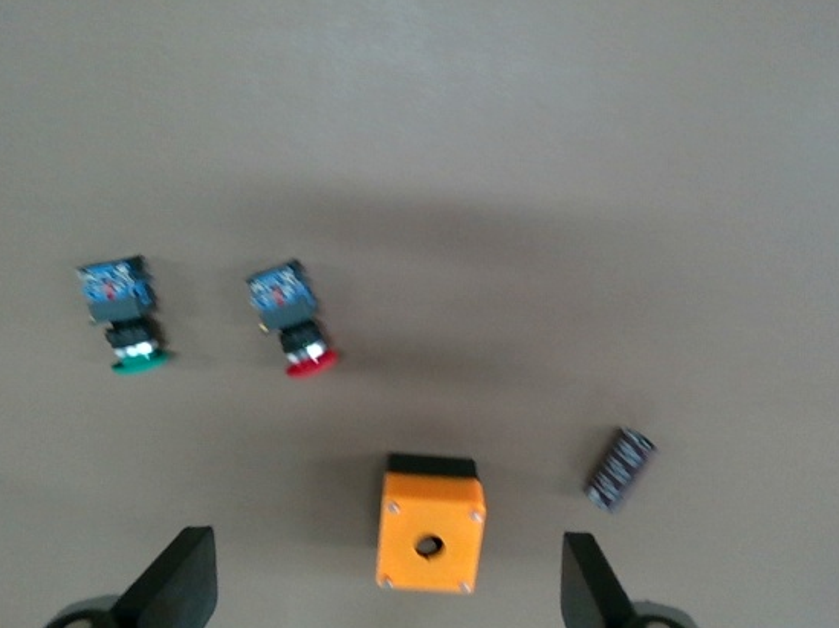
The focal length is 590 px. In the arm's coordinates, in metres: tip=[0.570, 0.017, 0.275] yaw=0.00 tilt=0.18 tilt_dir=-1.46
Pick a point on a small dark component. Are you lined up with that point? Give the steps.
Small dark component: pixel (615, 474)
Where the gripper would land: (406, 300)
Offset right in the picture: about 0.159 m
Offset up in the picture: about -0.138 m
Picture right, in the arm's axes = (cos(yaw), sin(yaw)) = (cos(0.00), sin(0.00)) = (1.000, 0.000)
Picture up, in the arm's axes = (-sin(yaw), cos(yaw)) = (0.000, 1.000)
Move = offset right * picture right + offset up * picture up = 0.159 * (1.000, 0.000) + (-0.138) * (0.000, 1.000) = (0.159, -0.138) m
Target = tip + move = (0.570, 0.017) + (0.159, -0.138) = (0.729, -0.121) m
Distance to move = sqrt(0.159^2 + (-0.138)^2) = 0.211 m
Lined up (within 0.02 m)? 0.211 >= 0.02, so no
